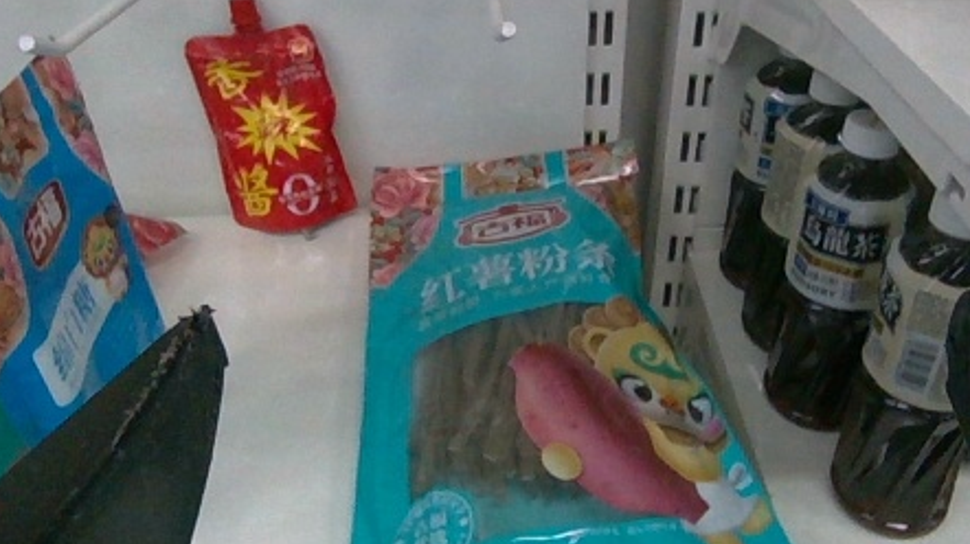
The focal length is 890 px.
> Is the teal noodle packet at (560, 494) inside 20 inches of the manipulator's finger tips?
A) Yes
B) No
A) Yes
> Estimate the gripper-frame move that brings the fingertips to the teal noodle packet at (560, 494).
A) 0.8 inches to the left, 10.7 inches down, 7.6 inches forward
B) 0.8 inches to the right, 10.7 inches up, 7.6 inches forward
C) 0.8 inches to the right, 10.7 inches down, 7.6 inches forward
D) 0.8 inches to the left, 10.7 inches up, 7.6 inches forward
C) 0.8 inches to the right, 10.7 inches down, 7.6 inches forward
